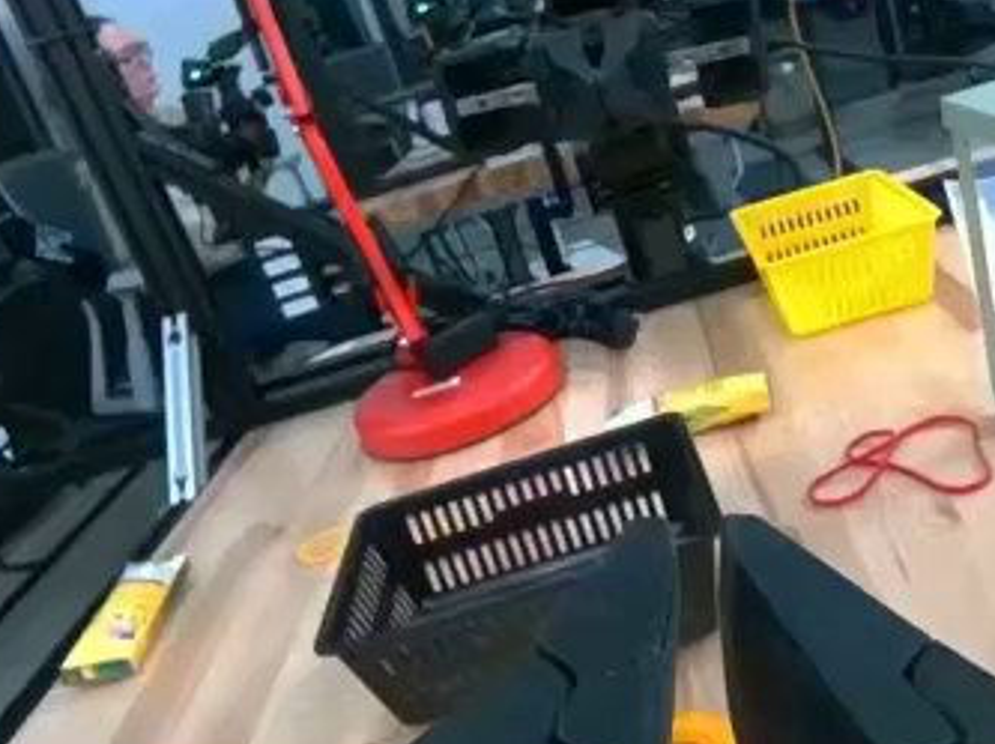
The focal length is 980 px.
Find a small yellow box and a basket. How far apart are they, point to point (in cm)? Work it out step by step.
Small yellow box: pixel (118, 640), depth: about 48.7 cm
Basket: pixel (467, 551), depth: about 44.8 cm
Offset across the image: about 18.9 cm
Depth offset = 48.7 - 44.8 = 3.9 cm
Total distance = sqrt(offset across the image^2 + depth offset^2) = sqrt(18.9^2 + 3.9^2) = 19.3 cm
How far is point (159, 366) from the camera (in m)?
0.79
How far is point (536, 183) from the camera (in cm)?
168.6
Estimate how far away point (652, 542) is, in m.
0.10
